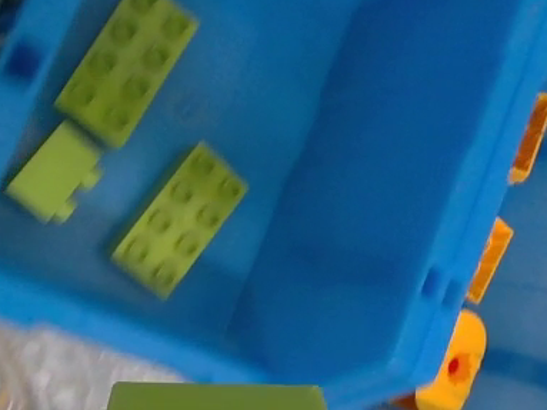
From the camera's perspective, is 'to the right of the lime green lego near [114, 85]' a wrong description of where the small green brick near [203, 192] is?

no

In which direction, left or right, would the lime green lego near [114, 85] travel across the frame if it were brought toward the middle?

right

Scanning the photo bottom row first and moving up, which gets encountered earlier, the lime green lego near [114, 85] or the small green brick near [203, 192]?

the small green brick

